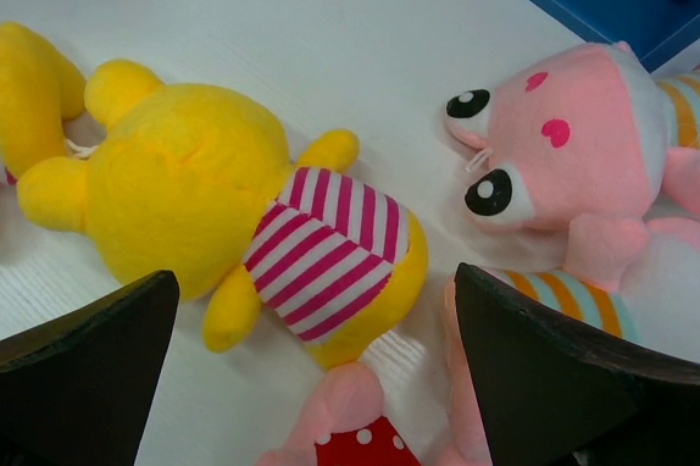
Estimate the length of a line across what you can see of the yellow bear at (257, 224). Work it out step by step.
Physical size ≈ 19.4 cm
Endpoints: (89, 111), (398, 320)
Size in pixels = √((398 - 89)² + (320 - 111)²) = 373 px
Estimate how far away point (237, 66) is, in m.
0.323
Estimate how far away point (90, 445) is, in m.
0.096
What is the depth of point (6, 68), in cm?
22.9
